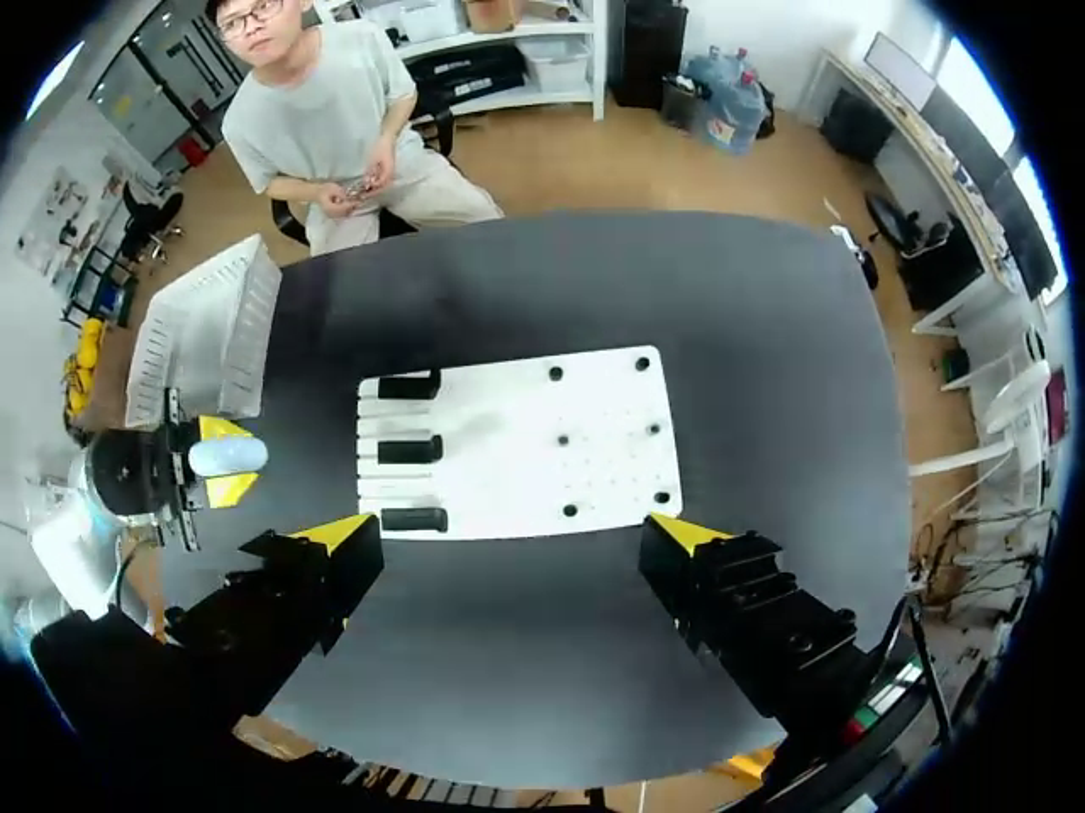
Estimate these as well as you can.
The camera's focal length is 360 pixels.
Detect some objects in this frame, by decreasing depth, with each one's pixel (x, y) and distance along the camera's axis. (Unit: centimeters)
1. black office chair: [390, 224], 80.5 cm
2. white perforated board: [584, 441], 30.8 cm

